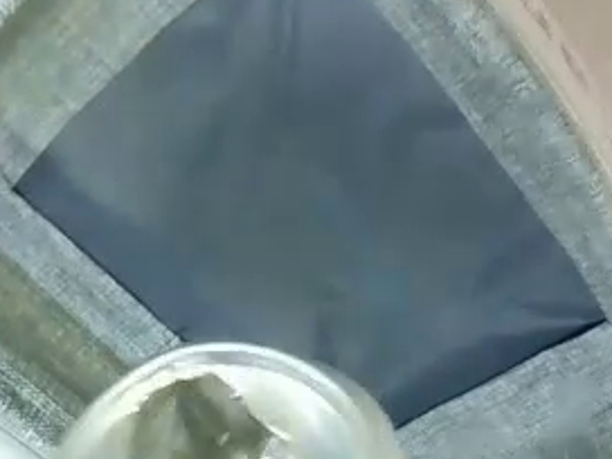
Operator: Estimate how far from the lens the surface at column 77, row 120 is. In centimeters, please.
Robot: 30.6 cm
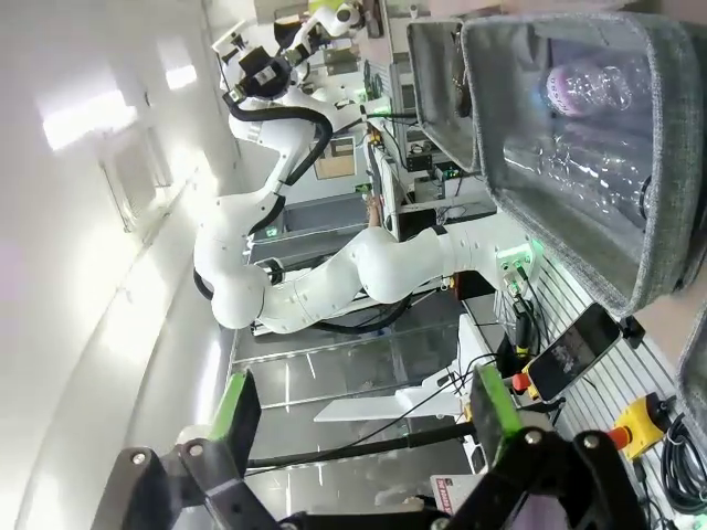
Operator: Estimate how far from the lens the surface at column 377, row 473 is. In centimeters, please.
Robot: 276.6 cm
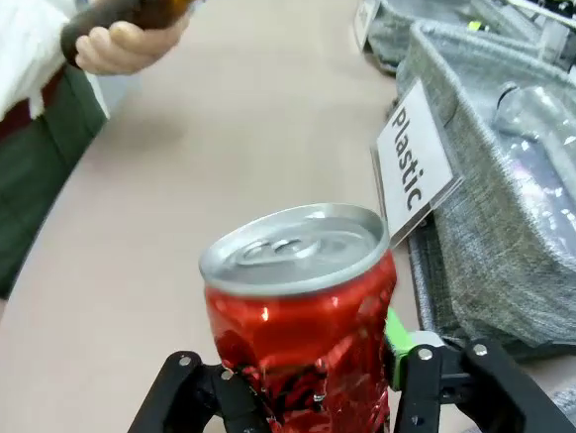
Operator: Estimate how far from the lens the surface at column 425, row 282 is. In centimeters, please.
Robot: 23.3 cm
